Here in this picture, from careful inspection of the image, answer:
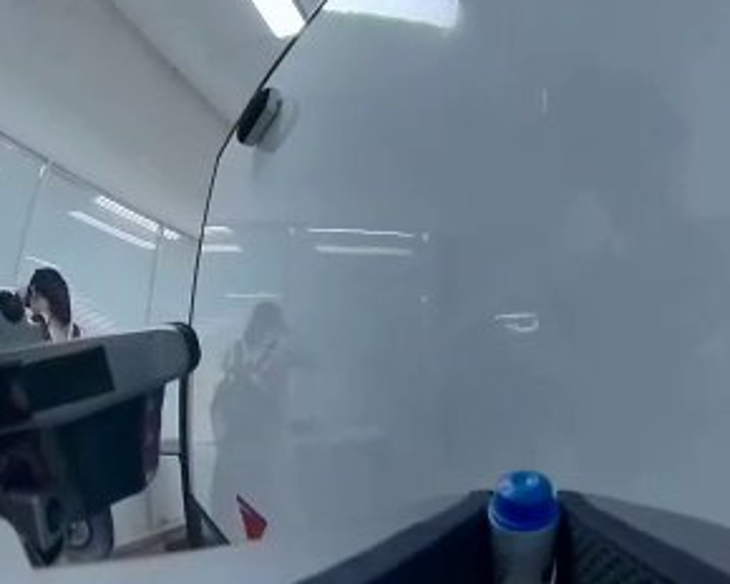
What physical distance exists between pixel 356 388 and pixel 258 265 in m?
0.32

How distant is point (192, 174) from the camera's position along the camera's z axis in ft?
10.37

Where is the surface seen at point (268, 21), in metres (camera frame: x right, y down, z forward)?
(-0.576, -1.330, 1.813)

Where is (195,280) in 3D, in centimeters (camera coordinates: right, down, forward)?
(-44.7, -3.0, 104.9)

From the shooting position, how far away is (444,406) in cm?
20.7

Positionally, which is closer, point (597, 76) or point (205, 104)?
point (597, 76)

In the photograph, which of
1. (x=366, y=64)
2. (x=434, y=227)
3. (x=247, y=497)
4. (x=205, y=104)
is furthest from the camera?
(x=205, y=104)

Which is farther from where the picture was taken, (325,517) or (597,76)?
(325,517)

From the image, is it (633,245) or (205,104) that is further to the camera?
(205,104)

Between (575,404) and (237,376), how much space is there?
51.3cm

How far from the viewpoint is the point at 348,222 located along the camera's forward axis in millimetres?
339

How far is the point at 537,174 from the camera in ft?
0.57

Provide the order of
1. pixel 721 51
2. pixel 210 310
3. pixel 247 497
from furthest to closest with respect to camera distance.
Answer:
1. pixel 210 310
2. pixel 247 497
3. pixel 721 51

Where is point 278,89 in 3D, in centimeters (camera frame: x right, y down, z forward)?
(-17.6, -36.3, 69.5)

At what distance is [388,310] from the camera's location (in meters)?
0.27

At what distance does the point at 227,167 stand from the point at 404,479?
0.90 metres

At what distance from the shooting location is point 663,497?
9.9cm

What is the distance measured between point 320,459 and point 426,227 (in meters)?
0.22

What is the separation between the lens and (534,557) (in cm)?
8.3

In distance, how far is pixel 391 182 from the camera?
0.29 m

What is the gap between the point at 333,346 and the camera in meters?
0.33

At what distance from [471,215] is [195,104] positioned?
3.51 meters

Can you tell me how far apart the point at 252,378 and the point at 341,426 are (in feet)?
0.78
